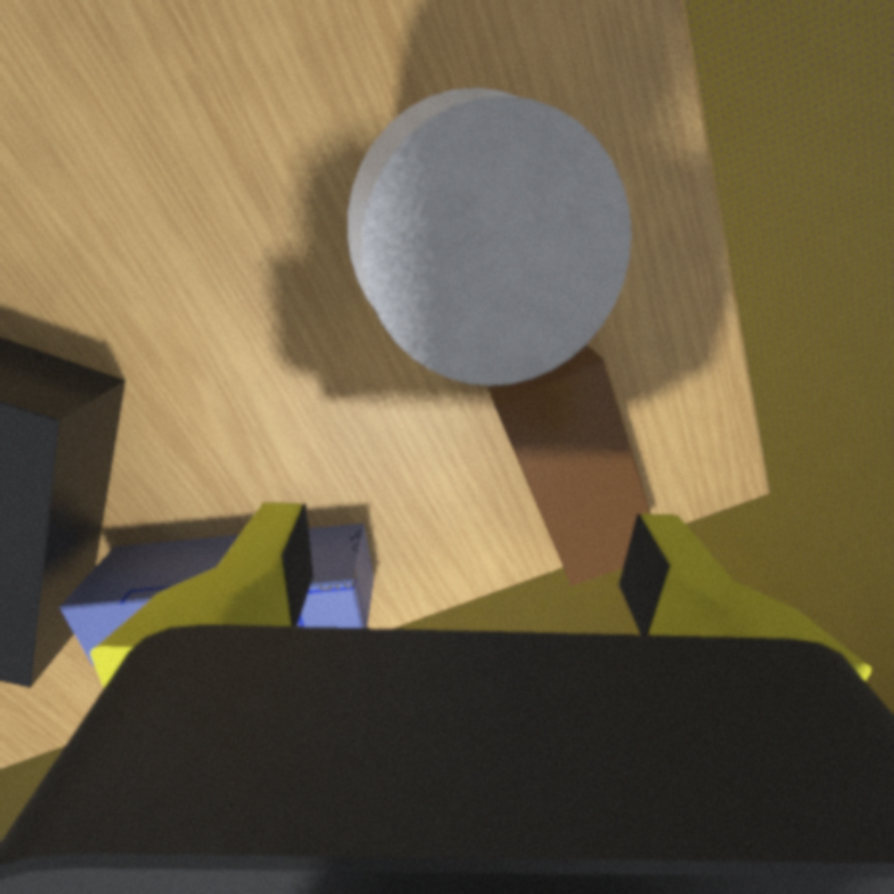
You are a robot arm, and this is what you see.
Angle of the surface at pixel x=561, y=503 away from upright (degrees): 90°
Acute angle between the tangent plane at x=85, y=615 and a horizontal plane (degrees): 2°
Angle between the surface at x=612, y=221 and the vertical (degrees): 90°
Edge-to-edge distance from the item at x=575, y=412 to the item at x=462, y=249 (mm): 31 mm
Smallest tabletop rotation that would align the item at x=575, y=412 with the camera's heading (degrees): 19°
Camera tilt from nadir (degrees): 26°
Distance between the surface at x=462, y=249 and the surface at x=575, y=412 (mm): 112 mm
